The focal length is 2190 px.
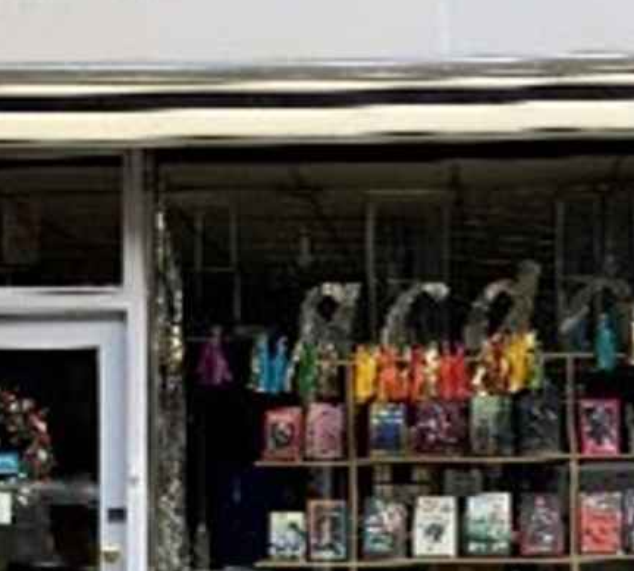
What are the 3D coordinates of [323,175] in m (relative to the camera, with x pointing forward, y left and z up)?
(8.08, -0.03, 0.40)

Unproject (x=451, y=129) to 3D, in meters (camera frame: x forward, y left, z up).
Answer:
(7.43, -0.46, 0.53)

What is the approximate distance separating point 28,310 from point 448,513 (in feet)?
5.60

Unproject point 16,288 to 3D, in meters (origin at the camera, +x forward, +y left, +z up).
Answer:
(8.02, 1.08, -0.01)

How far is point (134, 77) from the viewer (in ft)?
25.2

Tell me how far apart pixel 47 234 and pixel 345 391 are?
123cm

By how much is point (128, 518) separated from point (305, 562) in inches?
27.7

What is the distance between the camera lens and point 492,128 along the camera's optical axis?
292 inches

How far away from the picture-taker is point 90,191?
8.07 m

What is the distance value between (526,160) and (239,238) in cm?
109

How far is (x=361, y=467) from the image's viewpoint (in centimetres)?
815

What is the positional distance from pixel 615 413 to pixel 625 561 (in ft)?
1.80

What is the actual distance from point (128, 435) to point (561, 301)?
1.66 m

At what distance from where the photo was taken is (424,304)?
26.7 feet

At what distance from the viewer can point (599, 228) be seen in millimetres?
8066

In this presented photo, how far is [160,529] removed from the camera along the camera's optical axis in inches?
312

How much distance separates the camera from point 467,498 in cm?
811

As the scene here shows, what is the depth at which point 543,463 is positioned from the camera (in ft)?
26.5
